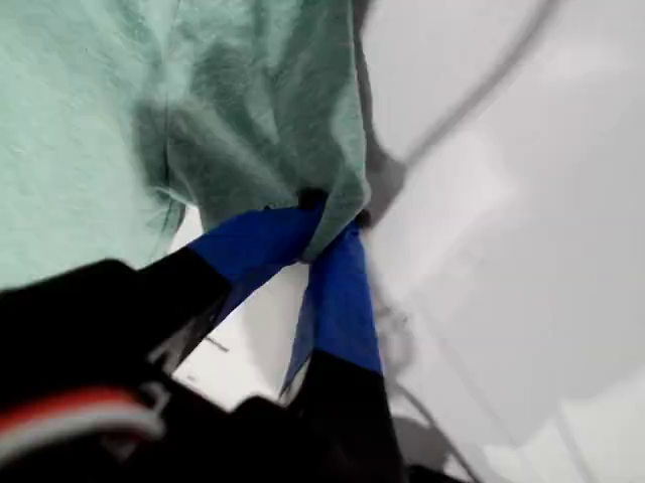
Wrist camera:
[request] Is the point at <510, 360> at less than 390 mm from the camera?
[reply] Yes
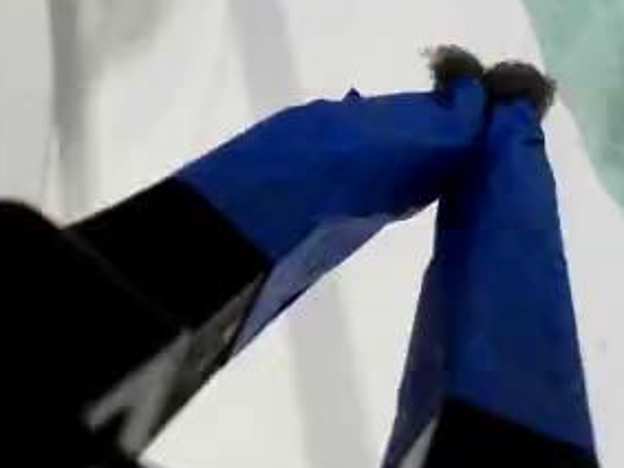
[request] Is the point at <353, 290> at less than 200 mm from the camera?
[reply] No
